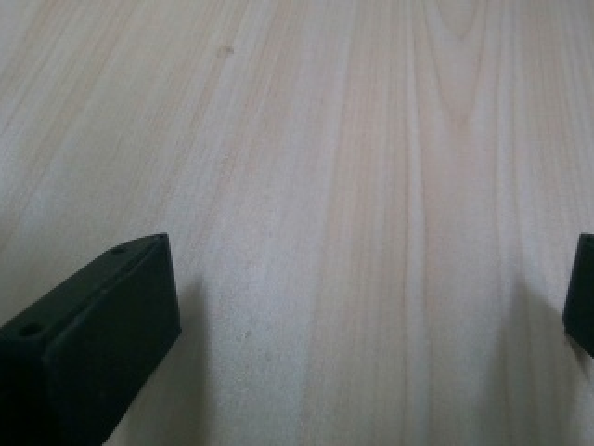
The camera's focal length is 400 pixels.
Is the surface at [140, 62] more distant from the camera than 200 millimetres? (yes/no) No
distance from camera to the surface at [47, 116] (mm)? 132 millimetres
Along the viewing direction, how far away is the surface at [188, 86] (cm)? 14 centimetres
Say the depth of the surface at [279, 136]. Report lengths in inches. 5 inches
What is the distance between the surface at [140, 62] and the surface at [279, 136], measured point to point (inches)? 2 inches
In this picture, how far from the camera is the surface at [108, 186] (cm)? 12 centimetres
